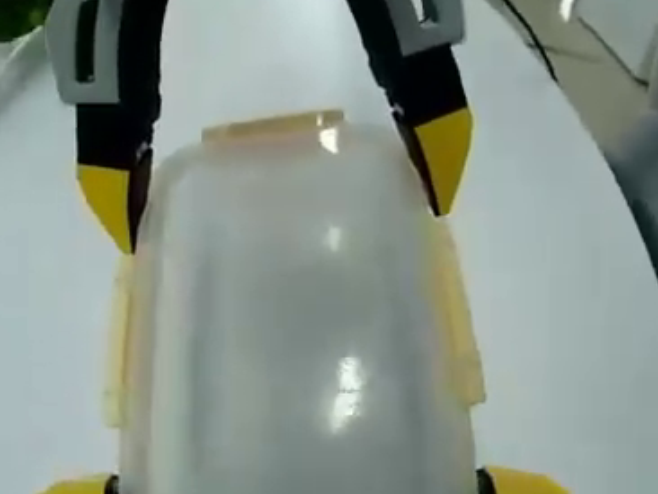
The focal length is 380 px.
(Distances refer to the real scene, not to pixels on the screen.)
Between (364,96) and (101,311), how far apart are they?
23.4cm

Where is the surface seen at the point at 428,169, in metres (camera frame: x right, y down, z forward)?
(0.035, -0.028, 0.130)

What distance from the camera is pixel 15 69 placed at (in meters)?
0.43

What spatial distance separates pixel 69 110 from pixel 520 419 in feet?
1.50

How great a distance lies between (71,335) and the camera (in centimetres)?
18.9

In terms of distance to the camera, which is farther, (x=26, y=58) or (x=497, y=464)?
(x=26, y=58)

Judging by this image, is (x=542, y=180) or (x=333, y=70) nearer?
(x=542, y=180)

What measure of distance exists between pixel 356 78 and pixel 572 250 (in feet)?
0.66

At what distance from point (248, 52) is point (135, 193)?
256 mm

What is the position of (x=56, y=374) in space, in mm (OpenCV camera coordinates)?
(-163, 71, 176)

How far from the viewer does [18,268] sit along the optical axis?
21.8 centimetres

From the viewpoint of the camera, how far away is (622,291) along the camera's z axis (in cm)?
18.5

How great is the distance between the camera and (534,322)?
180mm

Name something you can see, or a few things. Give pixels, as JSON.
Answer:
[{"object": "clear plastic container", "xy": [297, 370]}]

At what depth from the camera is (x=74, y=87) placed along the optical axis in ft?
0.30

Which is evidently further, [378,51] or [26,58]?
[26,58]

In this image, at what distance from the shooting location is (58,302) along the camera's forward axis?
20.1 cm

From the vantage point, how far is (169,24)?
383mm
